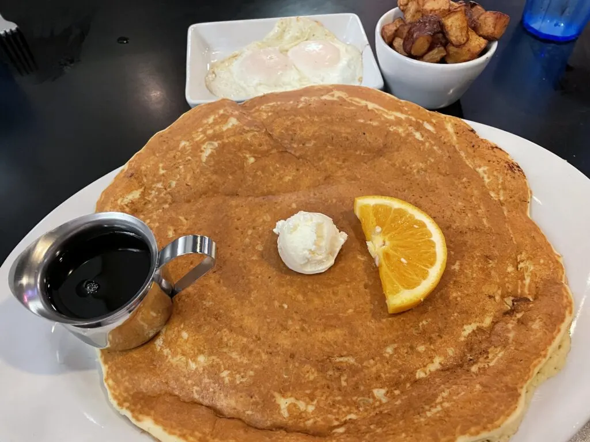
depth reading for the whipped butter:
0.326 m
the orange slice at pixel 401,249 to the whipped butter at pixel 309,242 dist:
0.054 m
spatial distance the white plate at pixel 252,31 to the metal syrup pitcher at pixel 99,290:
0.358 m
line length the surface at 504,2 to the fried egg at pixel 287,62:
0.271 m
